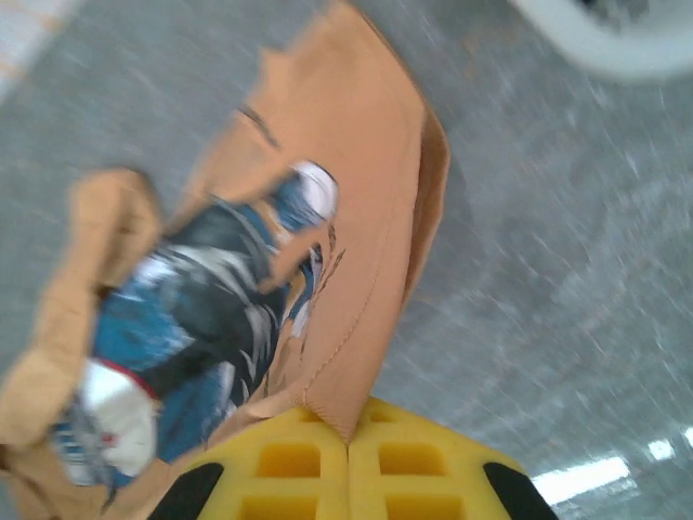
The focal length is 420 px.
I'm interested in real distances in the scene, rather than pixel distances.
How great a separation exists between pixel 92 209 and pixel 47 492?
0.933ft

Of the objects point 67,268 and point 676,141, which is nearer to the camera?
point 676,141

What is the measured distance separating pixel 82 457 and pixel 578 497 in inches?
16.31

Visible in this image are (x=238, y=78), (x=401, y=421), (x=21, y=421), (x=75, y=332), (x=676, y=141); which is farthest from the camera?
(x=21, y=421)

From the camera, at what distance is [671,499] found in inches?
9.10

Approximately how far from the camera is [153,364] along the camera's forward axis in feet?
1.12

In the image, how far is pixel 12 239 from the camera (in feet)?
1.38

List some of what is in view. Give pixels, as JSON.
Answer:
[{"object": "orange t-shirt", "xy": [357, 272]}]

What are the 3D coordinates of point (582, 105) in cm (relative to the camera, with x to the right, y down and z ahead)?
(13.1, -8.5, 23.8)

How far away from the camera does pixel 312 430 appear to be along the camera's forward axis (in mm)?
74

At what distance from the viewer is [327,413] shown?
0.08 metres

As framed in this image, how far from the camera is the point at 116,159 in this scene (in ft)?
1.20

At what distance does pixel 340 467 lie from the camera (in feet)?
0.21

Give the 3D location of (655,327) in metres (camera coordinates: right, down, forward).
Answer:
(0.167, 0.039, 0.230)

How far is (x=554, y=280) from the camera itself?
0.810 ft

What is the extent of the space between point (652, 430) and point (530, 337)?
7.9 cm

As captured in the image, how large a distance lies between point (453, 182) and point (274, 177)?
0.12m

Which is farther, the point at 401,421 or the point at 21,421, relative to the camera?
the point at 21,421
